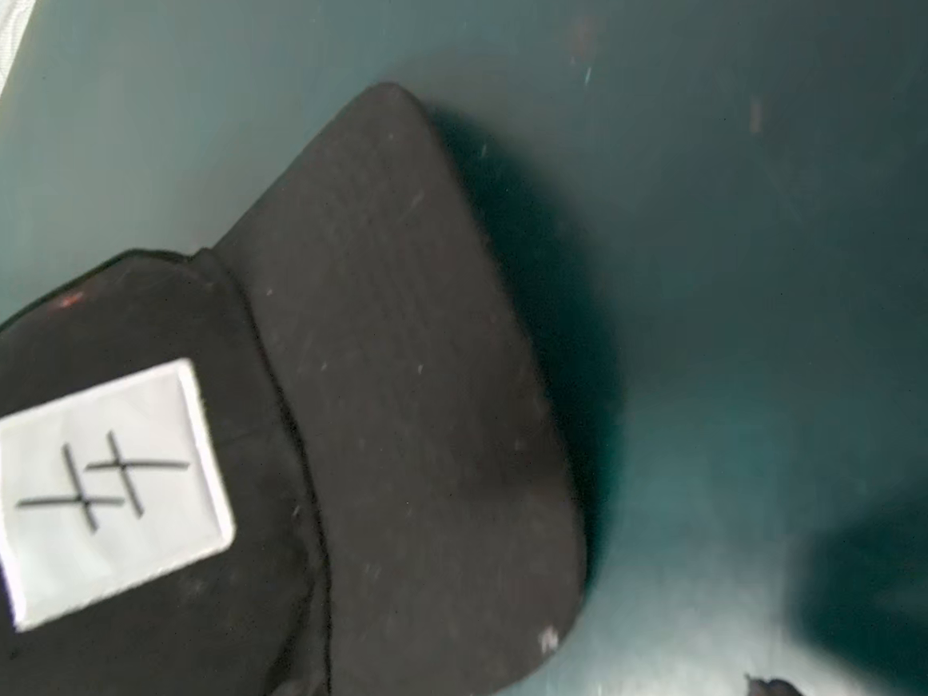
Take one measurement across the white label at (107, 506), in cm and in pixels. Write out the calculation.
Physical span ≈ 5.0 cm
Opposite edges: (71, 394), (133, 587)
Span in the image = √((133 - 71)² + (587 - 394)²) = 203 px
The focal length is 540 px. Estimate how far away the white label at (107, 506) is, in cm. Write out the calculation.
Distance from the camera = focal length × physical span / span in the image = 540 × 5.0 / 203 = 13.3 cm
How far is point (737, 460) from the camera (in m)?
0.110
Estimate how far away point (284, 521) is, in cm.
15.1
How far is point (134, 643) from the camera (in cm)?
14.0
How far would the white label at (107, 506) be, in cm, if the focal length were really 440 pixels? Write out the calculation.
Distance from the camera = focal length × physical span / span in the image = 440 × 5.0 / 203 = 10.8 cm
